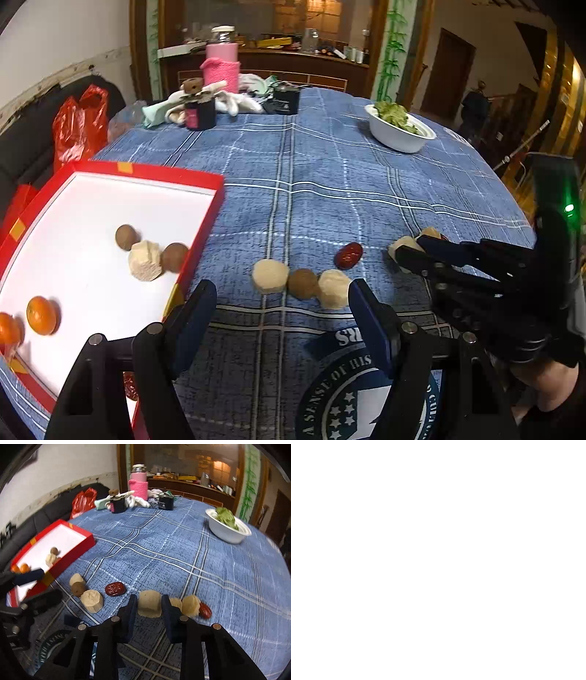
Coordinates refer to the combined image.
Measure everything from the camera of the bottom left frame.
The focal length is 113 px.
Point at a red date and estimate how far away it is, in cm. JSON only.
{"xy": [205, 610], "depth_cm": 11.9}
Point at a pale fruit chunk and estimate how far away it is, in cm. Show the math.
Location: (149, 605)
Edge pixels: (149, 617), (149, 589)
Size in pixels = 617 − 589 = 28 px
Actual size ≈ 3.2 cm
Depth = focal length × actual size / size in pixels = 113 × 3.2 / 28 = 12.9 cm
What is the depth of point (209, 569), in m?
0.184
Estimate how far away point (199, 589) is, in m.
0.158
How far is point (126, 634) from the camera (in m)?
0.066
